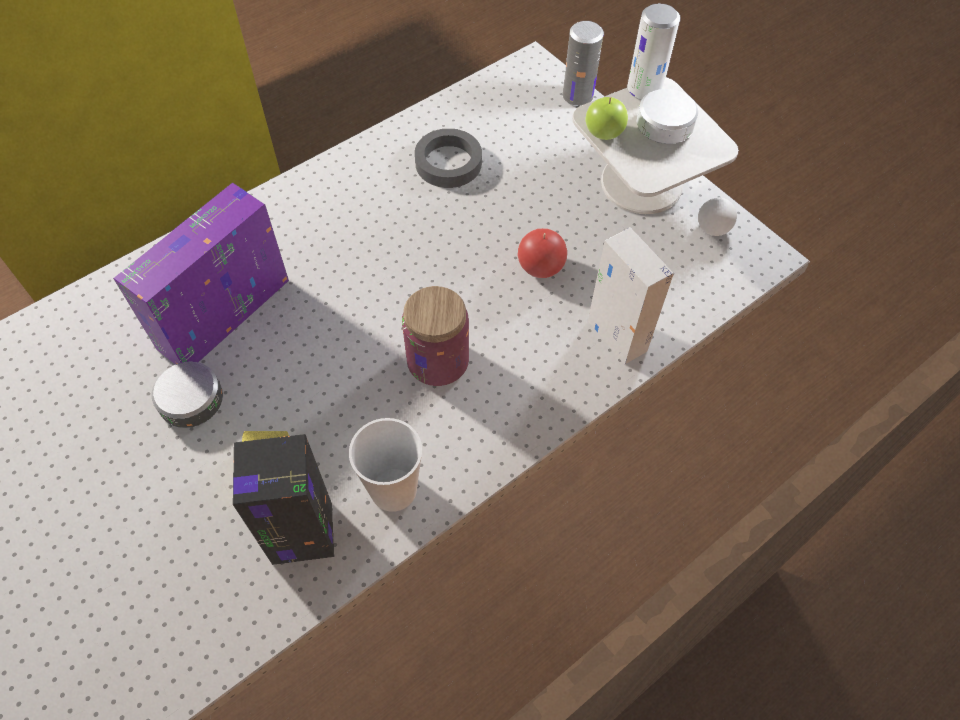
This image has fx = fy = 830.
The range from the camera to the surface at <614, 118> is 117 centimetres.
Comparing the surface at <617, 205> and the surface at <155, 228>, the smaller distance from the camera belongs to the surface at <617, 205>.
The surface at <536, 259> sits 117 centimetres from the camera.
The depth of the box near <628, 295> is 104 centimetres.
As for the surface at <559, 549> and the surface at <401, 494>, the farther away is the surface at <559, 549>.
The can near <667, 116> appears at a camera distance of 119 centimetres.
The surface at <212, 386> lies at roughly 108 centimetres from the camera.
